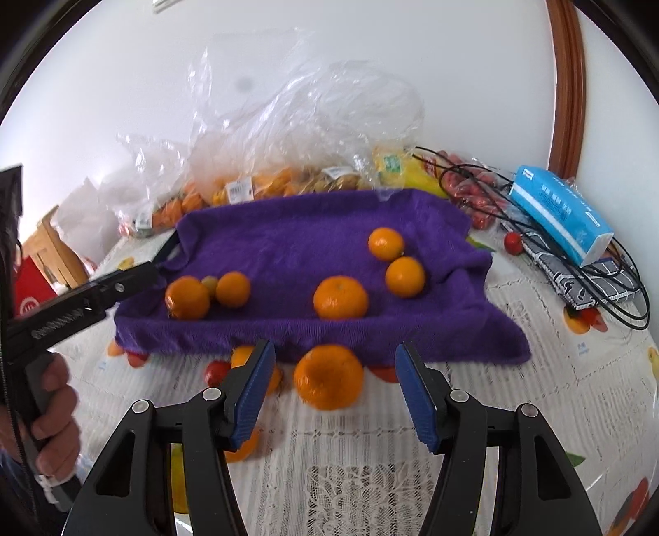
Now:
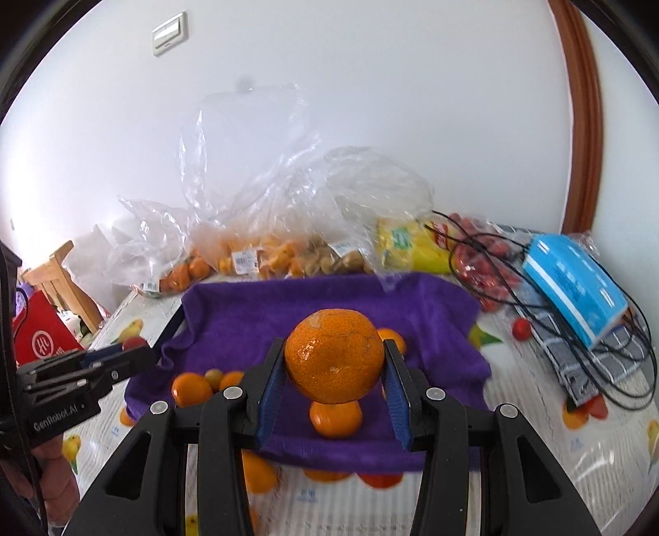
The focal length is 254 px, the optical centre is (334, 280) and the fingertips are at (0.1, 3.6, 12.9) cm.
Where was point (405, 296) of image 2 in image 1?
[400, 210]
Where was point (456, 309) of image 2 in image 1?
[449, 219]
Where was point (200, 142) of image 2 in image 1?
[206, 70]
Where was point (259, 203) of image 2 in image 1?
[258, 126]
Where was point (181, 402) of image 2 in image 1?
[177, 307]
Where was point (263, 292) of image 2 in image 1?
[259, 211]
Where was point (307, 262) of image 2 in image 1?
[301, 187]
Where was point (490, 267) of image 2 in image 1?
[479, 190]
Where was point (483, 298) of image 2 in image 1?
[474, 213]
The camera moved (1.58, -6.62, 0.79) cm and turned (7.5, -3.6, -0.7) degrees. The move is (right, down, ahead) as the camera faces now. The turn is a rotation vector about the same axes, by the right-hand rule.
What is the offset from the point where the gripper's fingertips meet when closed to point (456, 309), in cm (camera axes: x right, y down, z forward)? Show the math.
In image 1: (449, 219)
Lens distortion: too large to triangulate
Depth ≈ 25.6 cm
Right of the camera ≈ 13.4 cm
Down from the camera ≈ 3.2 cm
Offset = (right, down, depth) − fingertips = (13.4, 3.2, 25.6) − (0.1, 3.6, 12.9) = (13.3, -0.4, 12.7) cm
Between the fingers? no
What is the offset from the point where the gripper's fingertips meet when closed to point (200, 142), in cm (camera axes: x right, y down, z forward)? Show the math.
In image 1: (206, 70)
Lens distortion: too large to triangulate
Depth ≈ 22.9 cm
Right of the camera ≈ -15.3 cm
Down from the camera ≈ -15.8 cm
Offset = (right, down, depth) − fingertips = (-15.3, -15.8, 22.9) − (0.1, 3.6, 12.9) = (-15.4, -19.4, 10.0) cm
Between the fingers? no
